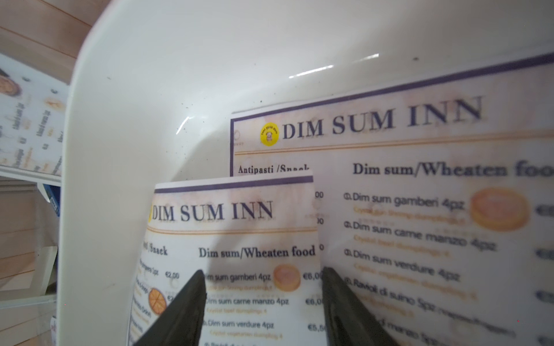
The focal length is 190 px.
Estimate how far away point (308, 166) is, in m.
0.10
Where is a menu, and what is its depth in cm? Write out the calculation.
Location: (235, 227)
Edges: (138, 261), (319, 258)
Apparent span = sqrt((319 - 138)^2 + (261 - 258)^2) = 181 px
Physical span ≈ 10.6 cm
Depth = focal length * physical span / apparent span = 190 * 10.6 / 181 = 11.1 cm
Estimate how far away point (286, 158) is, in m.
0.11
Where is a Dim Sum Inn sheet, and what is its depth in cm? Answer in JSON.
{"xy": [428, 157], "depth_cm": 8.0}
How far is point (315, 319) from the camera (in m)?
0.10
